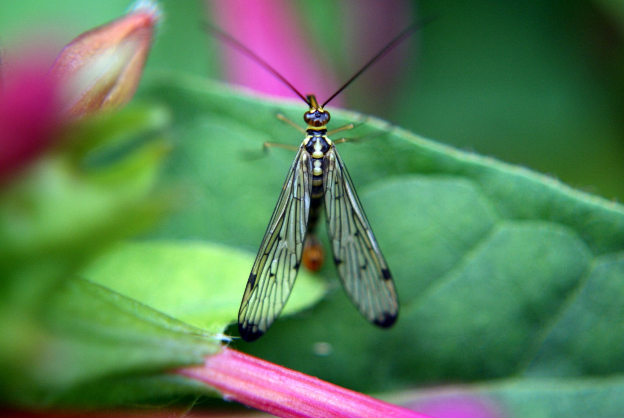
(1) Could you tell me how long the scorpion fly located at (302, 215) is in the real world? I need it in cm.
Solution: 1.8 cm.
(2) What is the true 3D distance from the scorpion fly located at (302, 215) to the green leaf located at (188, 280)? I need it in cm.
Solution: 1.3 cm.
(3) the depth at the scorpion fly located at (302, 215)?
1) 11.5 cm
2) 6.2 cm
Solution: 2
